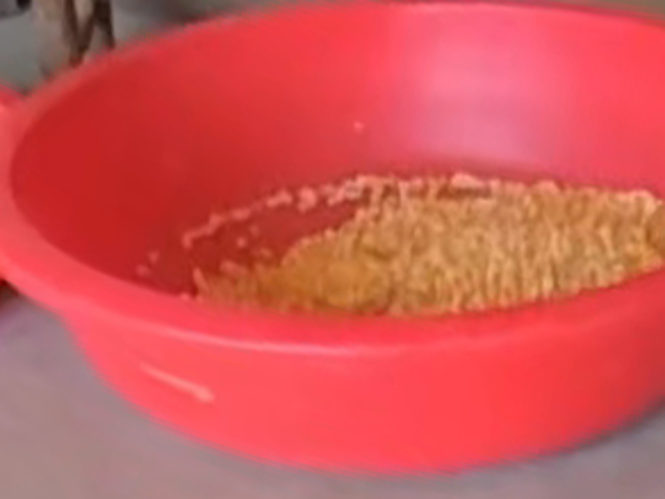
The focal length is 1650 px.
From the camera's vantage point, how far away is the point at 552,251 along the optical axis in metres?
1.340

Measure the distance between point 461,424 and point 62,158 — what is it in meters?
0.522

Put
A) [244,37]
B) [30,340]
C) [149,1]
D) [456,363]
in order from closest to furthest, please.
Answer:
[456,363], [30,340], [244,37], [149,1]

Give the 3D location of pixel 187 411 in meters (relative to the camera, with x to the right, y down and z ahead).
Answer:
(-0.105, 0.117, 1.195)

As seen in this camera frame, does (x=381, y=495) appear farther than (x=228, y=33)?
No

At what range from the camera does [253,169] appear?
1558mm

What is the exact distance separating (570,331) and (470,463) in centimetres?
14.1

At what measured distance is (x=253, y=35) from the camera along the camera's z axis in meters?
1.492

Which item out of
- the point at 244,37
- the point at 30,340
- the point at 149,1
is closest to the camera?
the point at 30,340

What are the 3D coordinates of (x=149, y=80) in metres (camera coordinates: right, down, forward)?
(-0.164, -0.151, 1.469)

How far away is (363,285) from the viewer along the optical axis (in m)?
1.409

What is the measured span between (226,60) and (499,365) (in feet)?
1.650

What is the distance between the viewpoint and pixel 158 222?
61.31 inches

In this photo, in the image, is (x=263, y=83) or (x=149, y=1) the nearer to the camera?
(x=263, y=83)

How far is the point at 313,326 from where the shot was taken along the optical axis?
3.505 feet

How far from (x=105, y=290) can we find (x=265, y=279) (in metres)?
0.383

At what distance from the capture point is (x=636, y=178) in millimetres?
1559

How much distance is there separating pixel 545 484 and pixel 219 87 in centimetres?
51.2

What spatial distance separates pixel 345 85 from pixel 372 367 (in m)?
0.547

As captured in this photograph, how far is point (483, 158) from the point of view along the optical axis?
1609 mm

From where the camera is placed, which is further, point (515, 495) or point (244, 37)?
point (244, 37)

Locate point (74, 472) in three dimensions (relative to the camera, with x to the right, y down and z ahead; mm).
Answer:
(-190, 164, 1208)

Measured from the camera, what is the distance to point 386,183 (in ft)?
5.223
